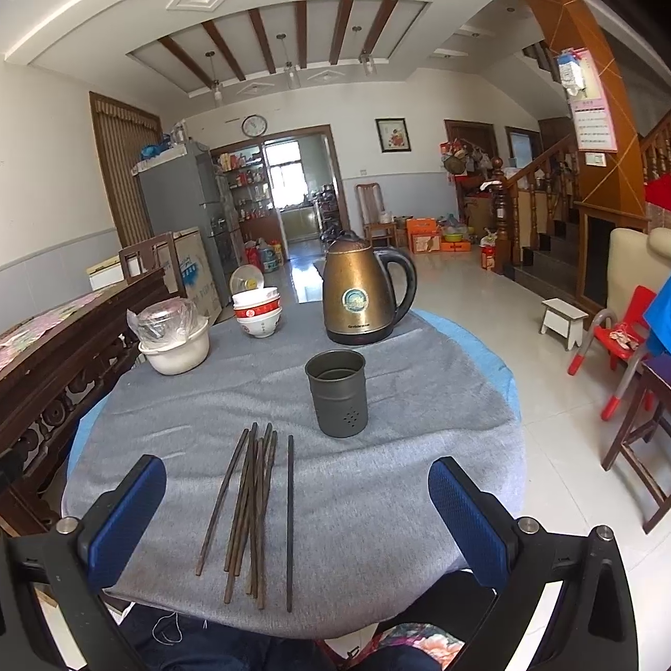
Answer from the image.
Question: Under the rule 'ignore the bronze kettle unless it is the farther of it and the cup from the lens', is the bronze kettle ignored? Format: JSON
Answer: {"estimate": "no"}

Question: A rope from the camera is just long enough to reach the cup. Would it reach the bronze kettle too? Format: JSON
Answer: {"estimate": "no"}

